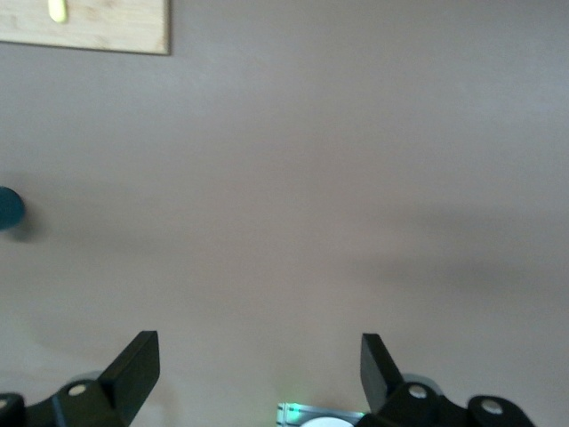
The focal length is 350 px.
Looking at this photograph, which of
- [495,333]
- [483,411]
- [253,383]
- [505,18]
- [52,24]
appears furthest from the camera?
[253,383]

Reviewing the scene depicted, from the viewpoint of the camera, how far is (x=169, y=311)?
64.6 cm

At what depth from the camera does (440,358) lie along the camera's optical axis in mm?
613

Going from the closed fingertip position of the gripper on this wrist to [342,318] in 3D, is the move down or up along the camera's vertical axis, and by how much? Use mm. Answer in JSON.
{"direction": "down", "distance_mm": 124}

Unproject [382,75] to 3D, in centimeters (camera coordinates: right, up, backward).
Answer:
(14.1, 20.6, -50.4)

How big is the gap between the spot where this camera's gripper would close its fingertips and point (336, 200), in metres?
0.414

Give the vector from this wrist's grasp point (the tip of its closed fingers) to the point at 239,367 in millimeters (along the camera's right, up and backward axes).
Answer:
(-80, -236, -498)

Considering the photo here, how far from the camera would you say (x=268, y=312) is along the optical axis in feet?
2.049

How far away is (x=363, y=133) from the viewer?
1.734ft

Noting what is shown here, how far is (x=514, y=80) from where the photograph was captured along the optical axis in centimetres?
48.9

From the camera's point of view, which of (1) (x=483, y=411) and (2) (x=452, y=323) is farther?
(2) (x=452, y=323)

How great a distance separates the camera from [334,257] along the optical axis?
585 millimetres

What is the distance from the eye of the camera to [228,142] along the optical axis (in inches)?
21.78

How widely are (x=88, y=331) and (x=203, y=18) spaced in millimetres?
612

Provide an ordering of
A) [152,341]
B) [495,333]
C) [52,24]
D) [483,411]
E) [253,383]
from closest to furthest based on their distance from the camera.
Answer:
[483,411]
[152,341]
[52,24]
[495,333]
[253,383]

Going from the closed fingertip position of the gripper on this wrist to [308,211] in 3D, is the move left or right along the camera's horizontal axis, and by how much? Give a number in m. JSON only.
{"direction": "right", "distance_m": 0.046}

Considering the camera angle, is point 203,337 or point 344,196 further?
point 203,337

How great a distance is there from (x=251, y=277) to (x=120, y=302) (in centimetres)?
26.3

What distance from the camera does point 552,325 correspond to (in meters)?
0.575

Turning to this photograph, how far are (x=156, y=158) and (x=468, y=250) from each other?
0.537 metres

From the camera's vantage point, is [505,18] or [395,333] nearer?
[505,18]

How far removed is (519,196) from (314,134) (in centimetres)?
33.2

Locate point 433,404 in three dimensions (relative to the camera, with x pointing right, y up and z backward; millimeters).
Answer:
(42, -55, -99)

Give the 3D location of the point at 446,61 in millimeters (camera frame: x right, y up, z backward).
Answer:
(230, 220, -491)

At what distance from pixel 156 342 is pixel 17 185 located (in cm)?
63.3

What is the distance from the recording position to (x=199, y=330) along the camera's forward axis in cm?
64.9

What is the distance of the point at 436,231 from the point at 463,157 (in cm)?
12.4
